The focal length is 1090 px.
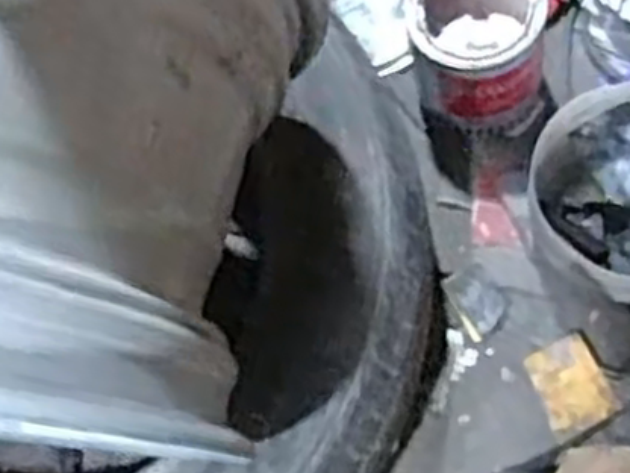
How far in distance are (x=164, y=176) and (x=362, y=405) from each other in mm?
241

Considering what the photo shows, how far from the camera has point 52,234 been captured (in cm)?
44.6

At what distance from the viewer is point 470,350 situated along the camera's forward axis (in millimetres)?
821

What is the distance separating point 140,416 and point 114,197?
0.311ft

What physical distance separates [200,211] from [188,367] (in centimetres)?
7.8

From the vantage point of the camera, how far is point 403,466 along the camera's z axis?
809 mm

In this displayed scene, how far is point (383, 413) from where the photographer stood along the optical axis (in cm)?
69.1

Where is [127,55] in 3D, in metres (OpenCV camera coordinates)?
(-0.076, -0.076, 0.473)

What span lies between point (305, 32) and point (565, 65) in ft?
1.138

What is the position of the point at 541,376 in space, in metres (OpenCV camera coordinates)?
(0.171, 0.106, 0.807)

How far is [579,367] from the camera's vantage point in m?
0.802

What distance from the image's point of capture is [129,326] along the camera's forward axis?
446 millimetres

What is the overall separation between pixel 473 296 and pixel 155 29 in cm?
43.2

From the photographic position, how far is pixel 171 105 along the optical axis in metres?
0.496

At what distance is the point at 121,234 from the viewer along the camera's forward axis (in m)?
0.473

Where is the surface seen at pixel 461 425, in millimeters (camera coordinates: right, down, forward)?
(108, 138, 797)

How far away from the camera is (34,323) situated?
0.412 m

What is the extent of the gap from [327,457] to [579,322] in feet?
0.841
